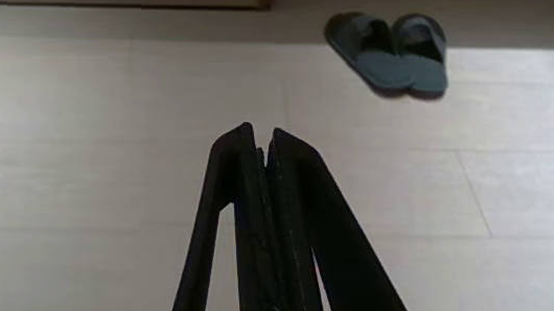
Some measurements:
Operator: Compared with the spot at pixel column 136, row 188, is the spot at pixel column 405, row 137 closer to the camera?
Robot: nope
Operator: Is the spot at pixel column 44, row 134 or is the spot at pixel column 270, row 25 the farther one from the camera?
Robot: the spot at pixel column 270, row 25
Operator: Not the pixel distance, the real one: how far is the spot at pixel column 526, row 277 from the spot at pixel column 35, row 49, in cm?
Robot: ~96.2 centimeters
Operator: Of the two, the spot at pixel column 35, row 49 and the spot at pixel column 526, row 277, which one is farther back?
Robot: the spot at pixel column 35, row 49
